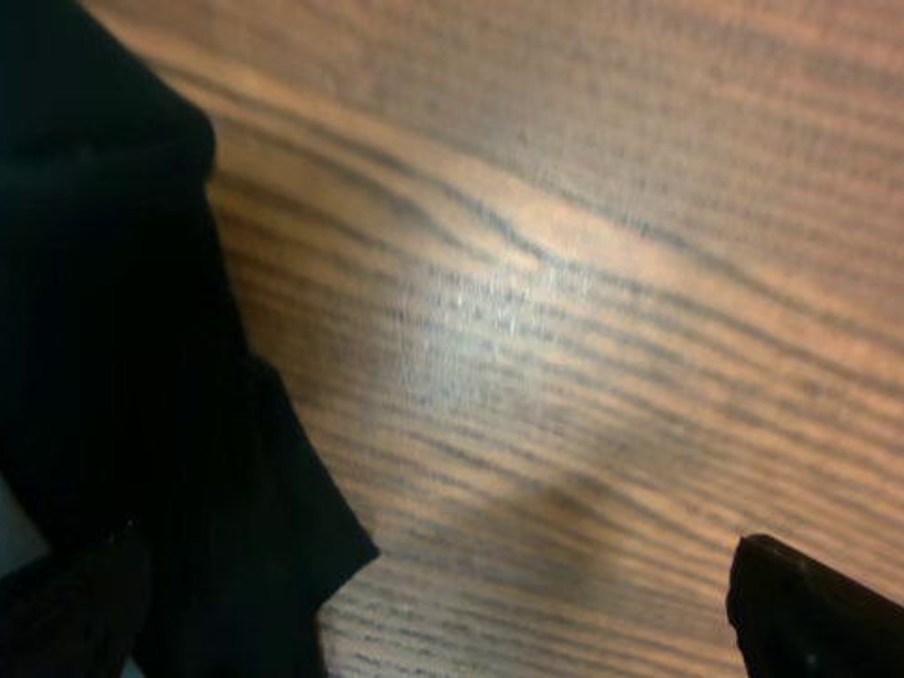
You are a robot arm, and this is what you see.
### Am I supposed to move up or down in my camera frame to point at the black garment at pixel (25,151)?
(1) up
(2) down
(1)

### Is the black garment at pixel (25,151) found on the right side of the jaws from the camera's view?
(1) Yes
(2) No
(2)

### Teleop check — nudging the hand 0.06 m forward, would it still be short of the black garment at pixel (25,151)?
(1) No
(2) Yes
(1)

